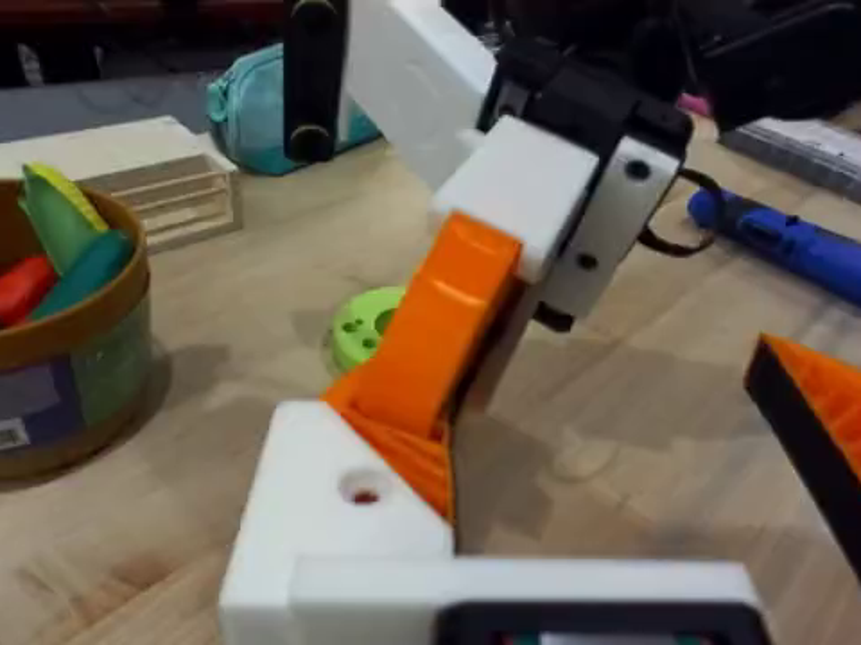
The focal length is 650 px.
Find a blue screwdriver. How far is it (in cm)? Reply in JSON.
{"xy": [806, 251], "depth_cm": 56.0}
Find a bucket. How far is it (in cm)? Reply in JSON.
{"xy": [6, 341], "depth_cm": 25.8}
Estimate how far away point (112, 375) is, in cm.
31.2
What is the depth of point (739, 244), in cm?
61.3
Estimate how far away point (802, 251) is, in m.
0.562
